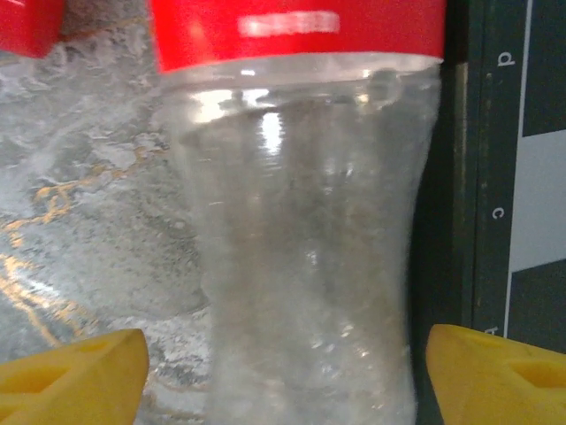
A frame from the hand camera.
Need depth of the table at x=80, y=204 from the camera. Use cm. about 10.7 cm
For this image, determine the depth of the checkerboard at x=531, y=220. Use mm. about 98 mm
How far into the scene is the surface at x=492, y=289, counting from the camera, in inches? about 4.0 in
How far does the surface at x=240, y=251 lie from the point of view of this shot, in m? about 0.124 m
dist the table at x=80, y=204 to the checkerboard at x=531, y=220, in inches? about 5.3 in
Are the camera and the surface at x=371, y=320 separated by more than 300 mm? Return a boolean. false
